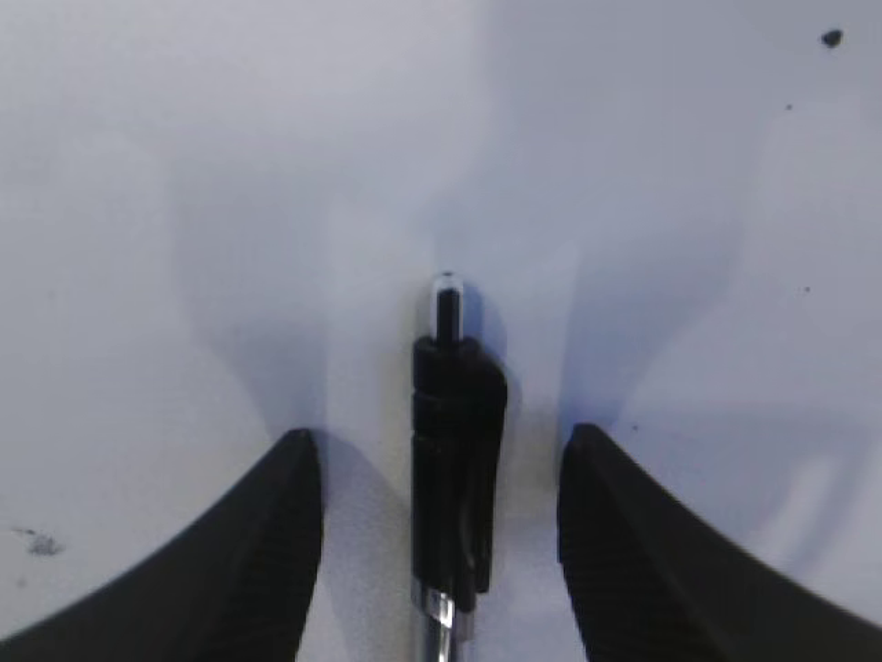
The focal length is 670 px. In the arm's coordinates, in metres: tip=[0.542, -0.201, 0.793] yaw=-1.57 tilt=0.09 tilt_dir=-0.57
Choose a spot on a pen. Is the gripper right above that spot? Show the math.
Pen: pixel (455, 455)
Spot straight below the gripper: (437, 446)
Gap right in the image ~ 0.002 m
Gap up in the image ~ 0.003 m
Image right, in the arm's axes = (cos(yaw), sin(yaw)) = (cos(-1.57), sin(-1.57)) = (0.001, -1.000)
Image up, in the arm's axes = (-sin(yaw), cos(yaw)) = (1.000, 0.001)
Move = gap right * image right + gap up * image up = 0.002 * (0.001, -1.000) + 0.003 * (1.000, 0.001) = (0.003, -0.002) m
Goal = tip + move = (0.542, -0.201) + (0.003, -0.002) = (0.545, -0.203) m
Distance to move = sqrt(0.003**2 + (-0.002)**2) = 0.004 m
Lined up (within 0.02 m)? 0.004 < 0.02, so yes
